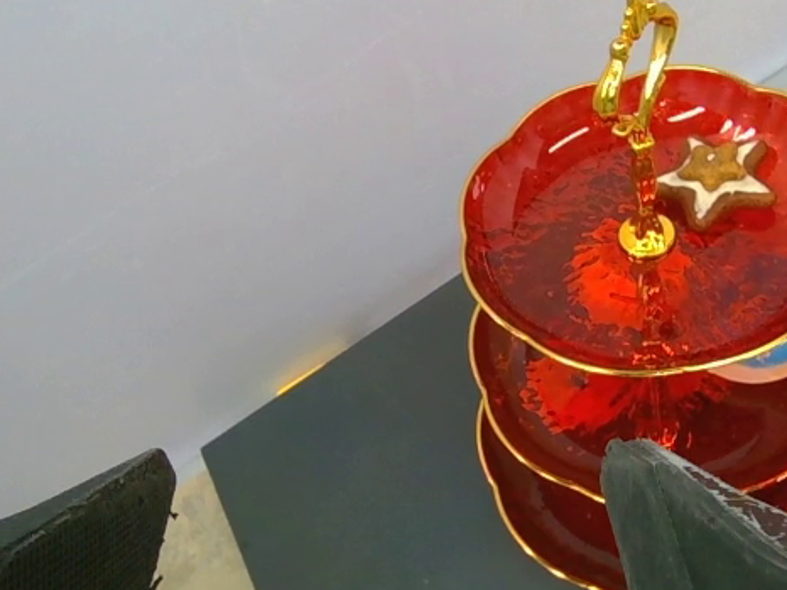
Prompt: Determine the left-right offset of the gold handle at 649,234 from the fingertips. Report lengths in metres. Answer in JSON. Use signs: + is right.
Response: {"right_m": 0.097}

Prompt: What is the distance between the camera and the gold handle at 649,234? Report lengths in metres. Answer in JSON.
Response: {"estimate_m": 0.306}

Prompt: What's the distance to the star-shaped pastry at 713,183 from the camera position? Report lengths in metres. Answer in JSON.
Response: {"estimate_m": 0.300}

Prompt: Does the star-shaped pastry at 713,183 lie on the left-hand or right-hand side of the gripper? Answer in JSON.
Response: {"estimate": "right"}

